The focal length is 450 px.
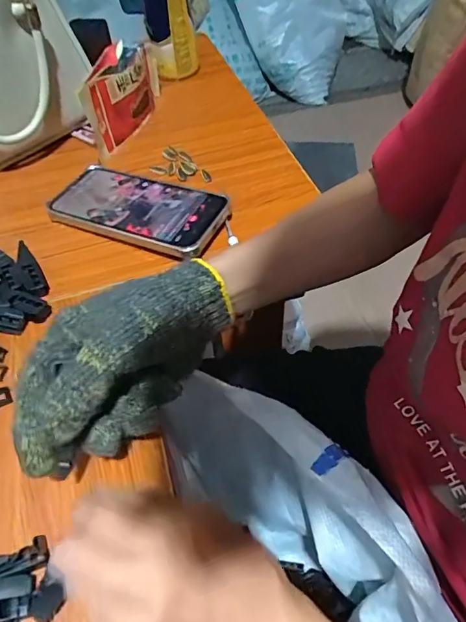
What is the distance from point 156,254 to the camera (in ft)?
1.305

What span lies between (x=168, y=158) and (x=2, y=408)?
0.310 m

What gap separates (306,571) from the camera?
1.623 feet

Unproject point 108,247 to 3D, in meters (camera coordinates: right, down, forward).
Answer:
(-0.114, -0.059, 0.412)

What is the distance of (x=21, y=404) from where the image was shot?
0.250m

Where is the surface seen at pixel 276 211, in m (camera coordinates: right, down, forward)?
(0.044, -0.098, 0.447)

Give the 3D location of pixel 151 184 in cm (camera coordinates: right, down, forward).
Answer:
(-8.0, -12.4, 44.2)

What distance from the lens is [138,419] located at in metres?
0.264

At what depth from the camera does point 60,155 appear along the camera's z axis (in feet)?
1.669

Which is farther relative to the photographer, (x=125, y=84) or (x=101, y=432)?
(x=125, y=84)

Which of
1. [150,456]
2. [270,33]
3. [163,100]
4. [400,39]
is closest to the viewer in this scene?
[150,456]

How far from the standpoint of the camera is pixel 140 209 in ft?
1.367

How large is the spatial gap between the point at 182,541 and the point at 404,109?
6.357ft

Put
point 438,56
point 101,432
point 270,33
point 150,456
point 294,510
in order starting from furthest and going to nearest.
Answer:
point 270,33, point 438,56, point 294,510, point 150,456, point 101,432

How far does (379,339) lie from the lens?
1.025m

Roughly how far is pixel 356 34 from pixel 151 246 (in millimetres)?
1934

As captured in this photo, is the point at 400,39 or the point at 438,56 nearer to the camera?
the point at 438,56

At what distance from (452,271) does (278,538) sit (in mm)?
375

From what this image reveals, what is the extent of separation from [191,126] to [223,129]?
38 millimetres

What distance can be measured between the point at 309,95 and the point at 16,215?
1487 mm

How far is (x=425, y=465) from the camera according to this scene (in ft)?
1.025

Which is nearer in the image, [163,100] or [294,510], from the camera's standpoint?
[294,510]

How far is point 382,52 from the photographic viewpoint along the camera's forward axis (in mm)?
1836
